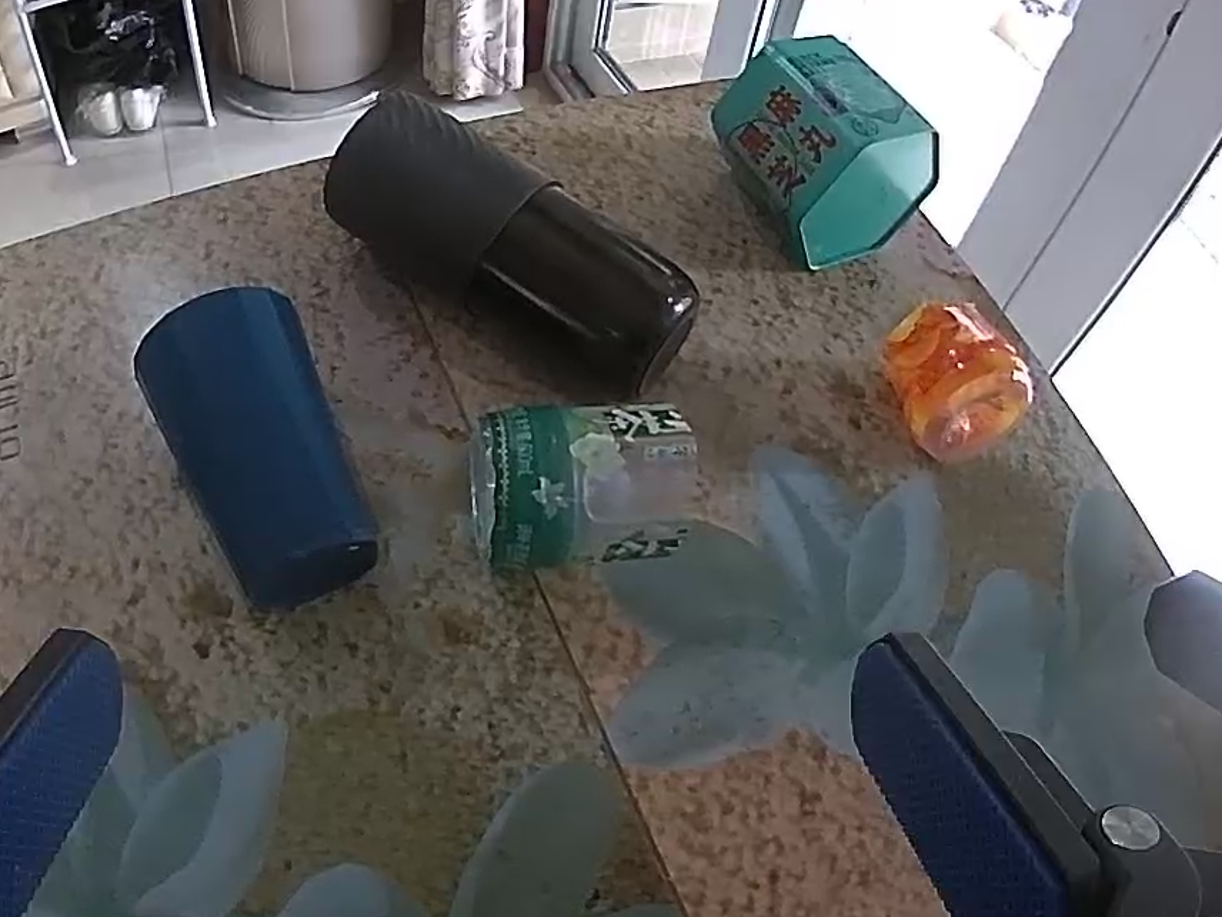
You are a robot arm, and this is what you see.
Nudge the dark blue cup a little leftward in the picture: are the black cylindrical mug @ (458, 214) and the dark blue cup then further apart or closer together?
a: further apart b: closer together
a
Which half of the picture would contain the orange jar, right or left, after a flip that keeps the top and bottom edges where they are?
a: right b: left
b
With the camera turning rightward, would whatever is at the centre of the current view leave the shot later or earlier than the orange jar?
a: later b: earlier
b
Moving leftward in the image from the dark blue cup, is the gripper heading toward or away from the black cylindrical mug?
a: toward b: away from
b
Reading the image from its top edge downward, does the orange jar come after the black cylindrical mug?
a: yes b: no
a
